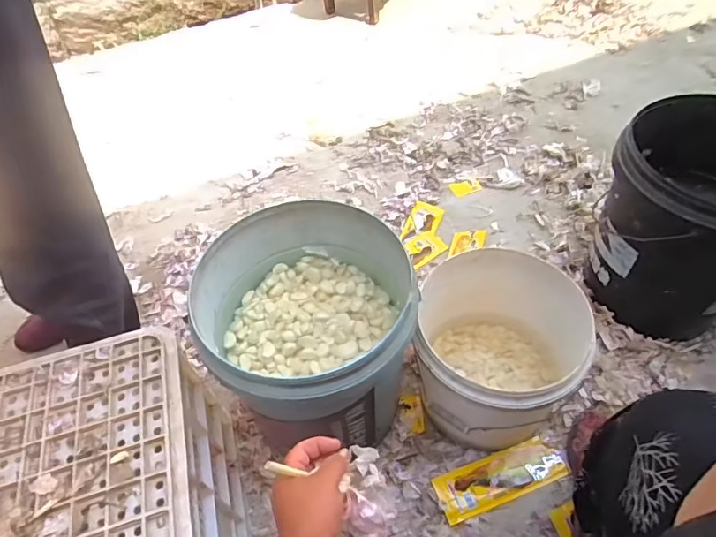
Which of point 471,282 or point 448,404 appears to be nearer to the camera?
point 448,404

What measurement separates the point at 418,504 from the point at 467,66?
4.929 ft

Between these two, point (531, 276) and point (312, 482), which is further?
point (531, 276)

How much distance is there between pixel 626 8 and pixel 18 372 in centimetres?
243.7

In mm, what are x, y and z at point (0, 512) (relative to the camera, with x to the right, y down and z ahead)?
(-398, 272, 558)

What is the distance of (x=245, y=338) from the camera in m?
0.763

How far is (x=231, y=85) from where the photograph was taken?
178.8 centimetres

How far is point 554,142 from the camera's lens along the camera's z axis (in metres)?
1.434

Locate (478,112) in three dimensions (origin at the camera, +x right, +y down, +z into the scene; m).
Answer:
(0.369, -0.479, 1.519)

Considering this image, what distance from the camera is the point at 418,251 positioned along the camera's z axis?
116.5 cm

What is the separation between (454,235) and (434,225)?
52 millimetres

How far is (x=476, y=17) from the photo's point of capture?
81.03 inches

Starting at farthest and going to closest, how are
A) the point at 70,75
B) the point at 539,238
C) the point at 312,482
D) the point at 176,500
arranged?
1. the point at 70,75
2. the point at 539,238
3. the point at 176,500
4. the point at 312,482

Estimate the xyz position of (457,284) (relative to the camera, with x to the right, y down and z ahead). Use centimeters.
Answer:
(17.6, 2.9, 87.3)

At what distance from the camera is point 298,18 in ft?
6.917

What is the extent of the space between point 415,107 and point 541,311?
922 mm

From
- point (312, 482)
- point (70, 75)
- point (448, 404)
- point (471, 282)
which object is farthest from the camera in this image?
point (70, 75)

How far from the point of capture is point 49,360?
26.67 inches

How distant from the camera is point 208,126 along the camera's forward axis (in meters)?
1.533

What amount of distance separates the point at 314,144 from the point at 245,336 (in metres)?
0.838

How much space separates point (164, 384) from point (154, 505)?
145 millimetres

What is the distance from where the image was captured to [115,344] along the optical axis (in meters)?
0.684

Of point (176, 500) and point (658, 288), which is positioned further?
point (658, 288)
